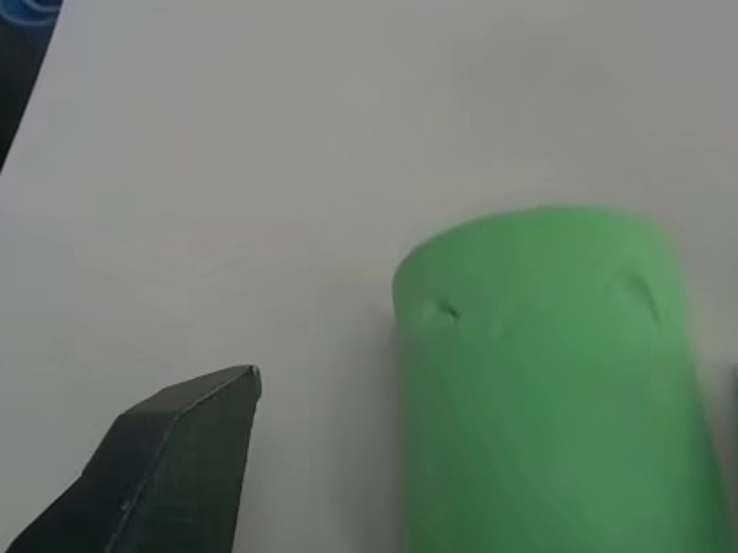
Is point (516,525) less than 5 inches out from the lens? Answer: Yes
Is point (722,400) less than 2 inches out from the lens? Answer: No
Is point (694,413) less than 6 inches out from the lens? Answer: Yes
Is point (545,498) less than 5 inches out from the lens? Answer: Yes
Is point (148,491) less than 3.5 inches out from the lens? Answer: Yes
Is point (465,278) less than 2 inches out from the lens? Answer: No
